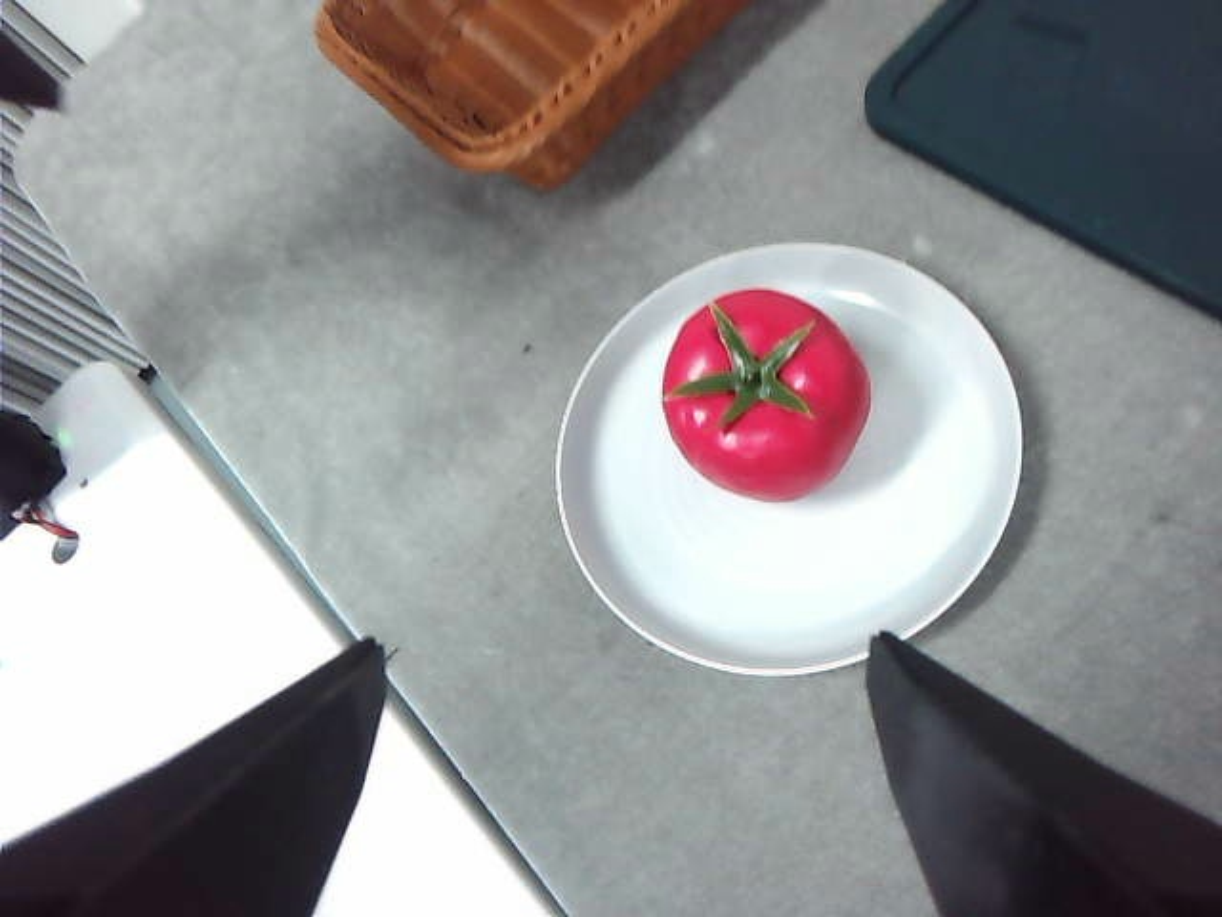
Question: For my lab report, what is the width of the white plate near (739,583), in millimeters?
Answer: 184

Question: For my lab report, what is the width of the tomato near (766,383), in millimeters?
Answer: 76

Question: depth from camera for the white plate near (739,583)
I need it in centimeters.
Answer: 34.4

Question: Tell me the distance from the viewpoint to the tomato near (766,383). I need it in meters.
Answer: 0.304

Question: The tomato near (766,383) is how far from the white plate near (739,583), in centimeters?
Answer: 8.7

